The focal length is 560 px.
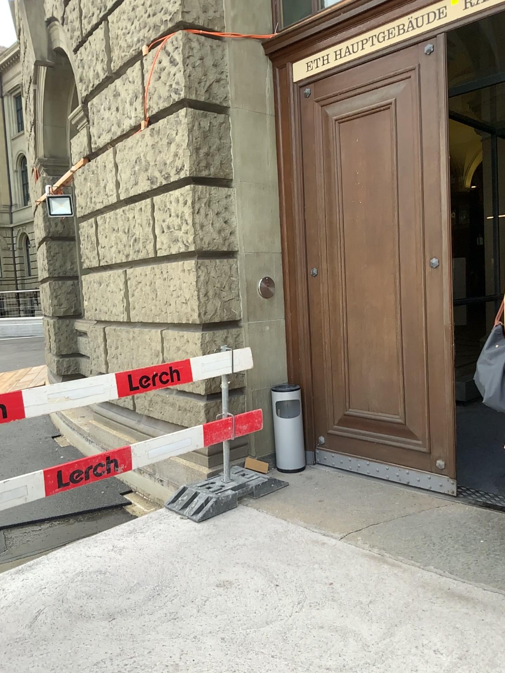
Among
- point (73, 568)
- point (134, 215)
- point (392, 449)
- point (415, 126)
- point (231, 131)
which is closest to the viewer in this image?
point (73, 568)

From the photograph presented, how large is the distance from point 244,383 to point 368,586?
1.92m

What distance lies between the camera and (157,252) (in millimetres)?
4285

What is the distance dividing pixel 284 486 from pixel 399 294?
1.52m

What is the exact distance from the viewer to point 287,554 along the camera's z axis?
9.63 ft

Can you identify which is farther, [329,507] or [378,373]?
[378,373]

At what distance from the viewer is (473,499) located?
3504mm

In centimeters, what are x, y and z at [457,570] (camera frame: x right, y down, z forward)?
(96, 111, 265)

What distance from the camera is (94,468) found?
3166mm

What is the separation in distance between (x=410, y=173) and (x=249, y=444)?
2.21 meters

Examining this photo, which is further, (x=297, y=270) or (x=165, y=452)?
(x=297, y=270)

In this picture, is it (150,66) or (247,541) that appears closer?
(247,541)

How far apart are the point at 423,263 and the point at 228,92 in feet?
6.13

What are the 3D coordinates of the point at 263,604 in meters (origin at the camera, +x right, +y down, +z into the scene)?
(0.04, 1.21, 2.52)

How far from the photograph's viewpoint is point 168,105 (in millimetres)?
3988

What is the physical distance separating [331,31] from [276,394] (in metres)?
2.53

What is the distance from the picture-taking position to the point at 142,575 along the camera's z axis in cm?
284

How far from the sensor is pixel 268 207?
4.22m

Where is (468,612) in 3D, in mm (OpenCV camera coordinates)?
(899, 1166, 2355)

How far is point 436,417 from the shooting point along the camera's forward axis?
11.5ft

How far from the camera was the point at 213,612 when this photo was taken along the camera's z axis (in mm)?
2490

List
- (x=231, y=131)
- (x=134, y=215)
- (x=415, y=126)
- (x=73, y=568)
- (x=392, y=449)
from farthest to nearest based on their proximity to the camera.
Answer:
(x=134, y=215) > (x=231, y=131) > (x=392, y=449) > (x=415, y=126) > (x=73, y=568)

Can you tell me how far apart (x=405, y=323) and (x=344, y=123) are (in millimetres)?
1429
